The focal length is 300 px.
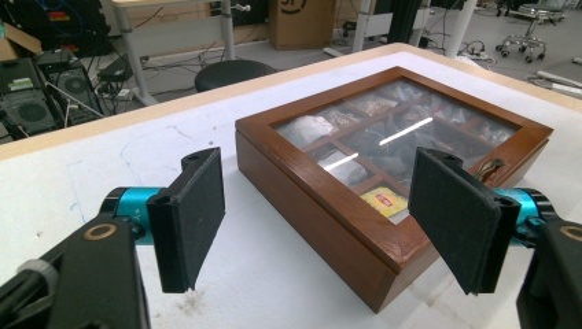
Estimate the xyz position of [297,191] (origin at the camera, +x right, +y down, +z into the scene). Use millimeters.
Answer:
(6, 22, 235)

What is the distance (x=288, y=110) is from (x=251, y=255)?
0.494ft

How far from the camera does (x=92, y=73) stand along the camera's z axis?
2.06 m

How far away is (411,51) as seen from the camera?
2.264ft

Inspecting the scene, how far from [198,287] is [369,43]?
286.3 centimetres

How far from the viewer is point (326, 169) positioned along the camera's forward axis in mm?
249

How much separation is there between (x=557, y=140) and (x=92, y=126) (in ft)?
2.04

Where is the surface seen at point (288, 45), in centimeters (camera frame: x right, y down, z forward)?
(-0.8, -104.5, 263.8)

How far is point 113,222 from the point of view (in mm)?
69

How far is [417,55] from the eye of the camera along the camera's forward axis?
665 mm

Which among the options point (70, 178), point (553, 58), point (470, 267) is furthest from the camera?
point (553, 58)

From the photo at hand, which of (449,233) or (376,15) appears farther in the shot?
(376,15)

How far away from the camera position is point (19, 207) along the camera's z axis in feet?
0.89

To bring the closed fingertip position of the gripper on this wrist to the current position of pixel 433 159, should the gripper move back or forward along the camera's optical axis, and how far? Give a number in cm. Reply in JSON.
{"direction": "back", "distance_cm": 1.8}

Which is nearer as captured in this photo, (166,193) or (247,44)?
(166,193)

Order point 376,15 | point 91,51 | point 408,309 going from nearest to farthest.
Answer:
point 408,309 < point 376,15 < point 91,51

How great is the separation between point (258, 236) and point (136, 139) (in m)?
0.21

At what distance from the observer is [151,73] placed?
2.12 meters

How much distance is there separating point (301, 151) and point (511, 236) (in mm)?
191

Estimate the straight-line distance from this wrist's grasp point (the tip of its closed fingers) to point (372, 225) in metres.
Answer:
0.10

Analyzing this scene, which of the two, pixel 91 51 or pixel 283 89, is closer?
pixel 283 89

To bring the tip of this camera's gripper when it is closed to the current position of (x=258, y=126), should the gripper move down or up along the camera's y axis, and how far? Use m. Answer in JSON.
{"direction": "up", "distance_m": 0.041}

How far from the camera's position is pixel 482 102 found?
0.35 metres

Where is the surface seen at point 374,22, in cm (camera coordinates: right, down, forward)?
(60.6, -101.4, 212.9)

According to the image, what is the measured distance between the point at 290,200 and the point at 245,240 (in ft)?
0.17

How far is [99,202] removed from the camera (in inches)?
10.98

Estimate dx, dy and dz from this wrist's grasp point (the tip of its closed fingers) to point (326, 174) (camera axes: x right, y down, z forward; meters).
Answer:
(0.018, 0.002, 0.120)
